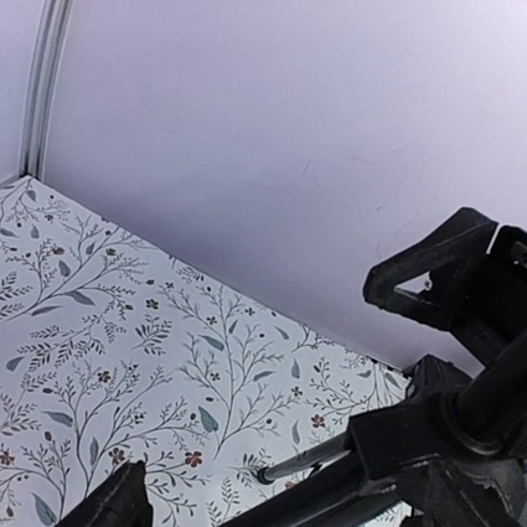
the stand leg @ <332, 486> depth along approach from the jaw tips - 1.7cm
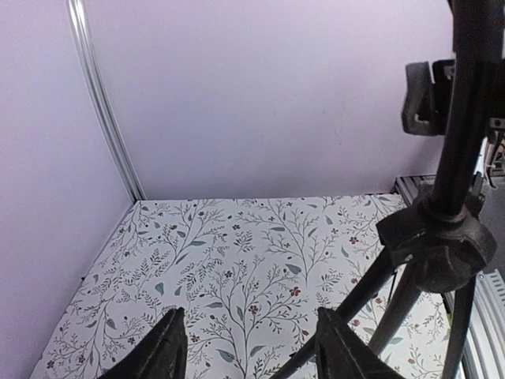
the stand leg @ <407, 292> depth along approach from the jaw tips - 3.9cm
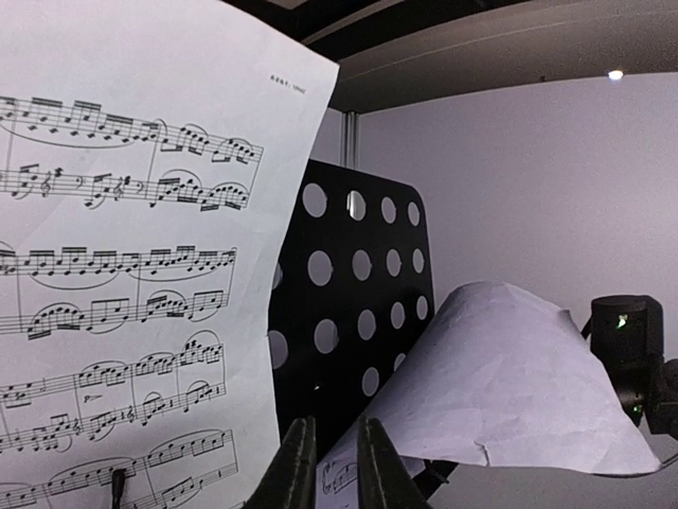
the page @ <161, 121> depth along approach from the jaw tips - 5.6cm
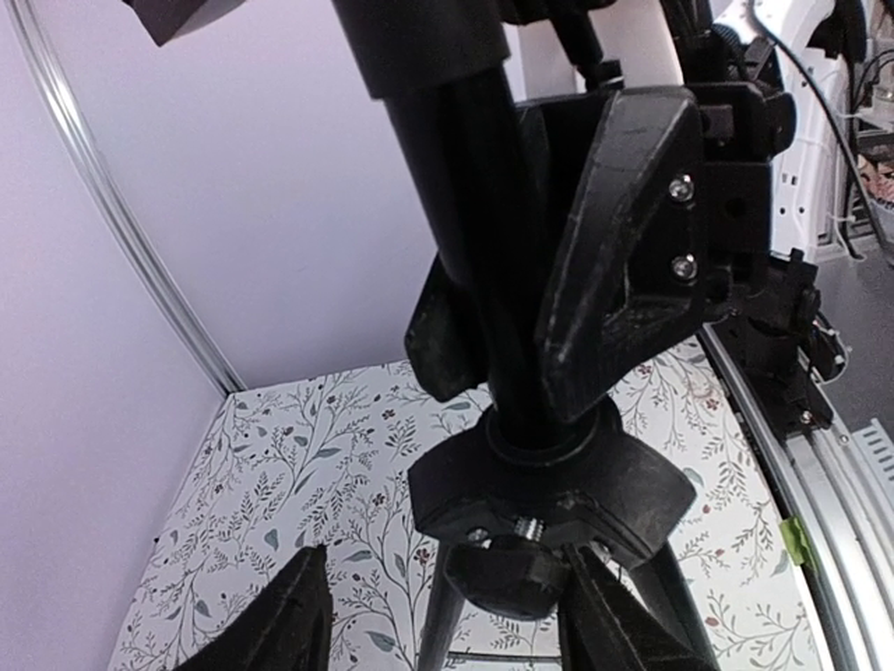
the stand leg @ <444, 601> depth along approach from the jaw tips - 3.0cm
